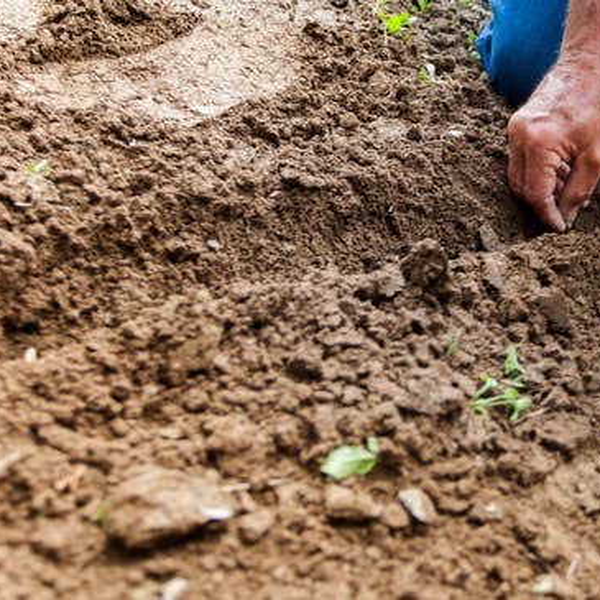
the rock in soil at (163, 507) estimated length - 9.0cm
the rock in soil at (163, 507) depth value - 72.0cm
